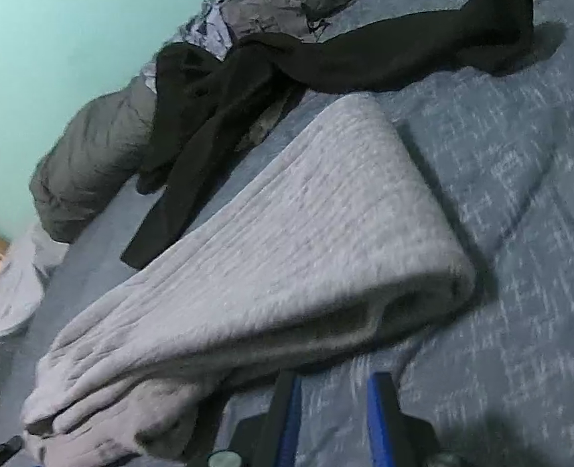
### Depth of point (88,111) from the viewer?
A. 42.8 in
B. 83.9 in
A.

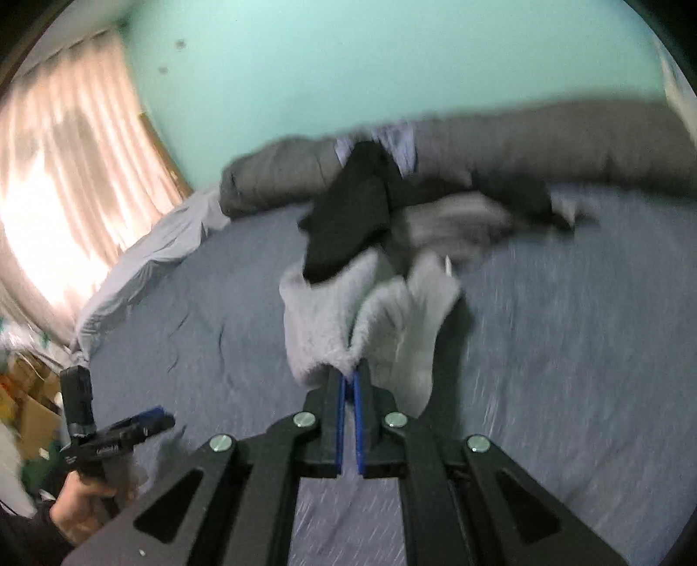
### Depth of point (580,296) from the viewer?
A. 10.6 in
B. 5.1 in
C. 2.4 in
A.

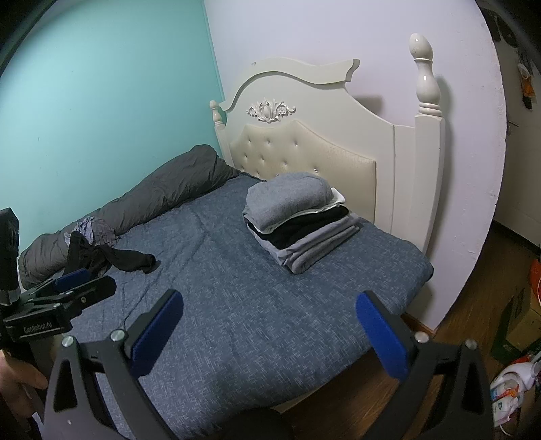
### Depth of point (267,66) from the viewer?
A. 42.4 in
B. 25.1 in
B.

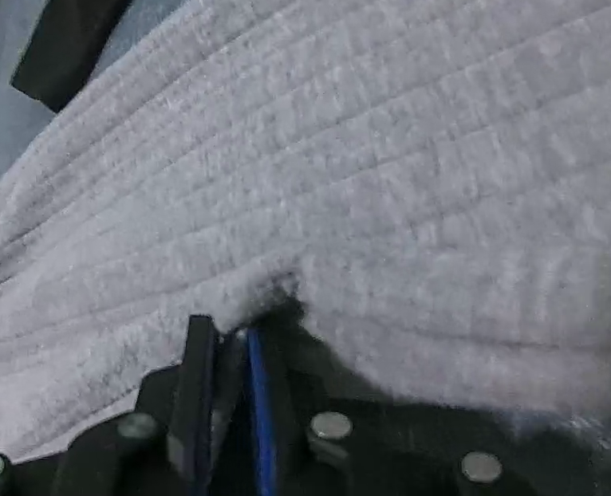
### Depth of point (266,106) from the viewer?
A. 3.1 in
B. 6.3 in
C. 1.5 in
B.

